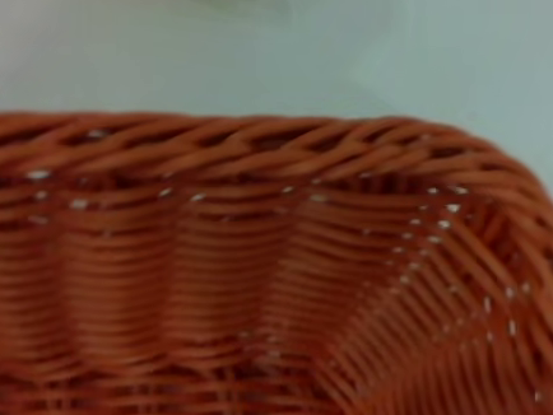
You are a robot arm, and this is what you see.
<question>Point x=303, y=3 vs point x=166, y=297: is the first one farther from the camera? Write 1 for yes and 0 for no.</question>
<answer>1</answer>
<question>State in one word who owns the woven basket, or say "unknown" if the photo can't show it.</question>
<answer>Unknown</answer>
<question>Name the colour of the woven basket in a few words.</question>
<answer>Reddish orange</answer>
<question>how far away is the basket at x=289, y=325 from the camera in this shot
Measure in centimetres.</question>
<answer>~20 centimeters</answer>
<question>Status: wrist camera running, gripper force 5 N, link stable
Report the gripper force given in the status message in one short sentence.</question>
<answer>The gripper force is 5 N.</answer>
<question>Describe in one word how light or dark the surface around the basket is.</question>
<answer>Pale</answer>
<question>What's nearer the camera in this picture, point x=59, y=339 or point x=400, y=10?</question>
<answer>Point x=59, y=339</answer>
